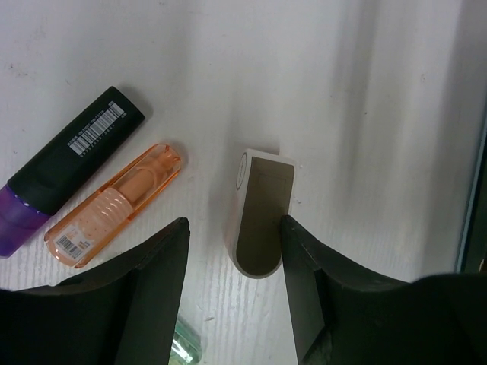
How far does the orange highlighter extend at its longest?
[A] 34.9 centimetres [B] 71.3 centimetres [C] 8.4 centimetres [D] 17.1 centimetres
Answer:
[C] 8.4 centimetres
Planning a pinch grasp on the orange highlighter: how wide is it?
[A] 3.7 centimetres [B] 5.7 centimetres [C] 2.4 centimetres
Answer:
[C] 2.4 centimetres
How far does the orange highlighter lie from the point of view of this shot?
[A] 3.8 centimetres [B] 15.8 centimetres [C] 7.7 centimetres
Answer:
[B] 15.8 centimetres
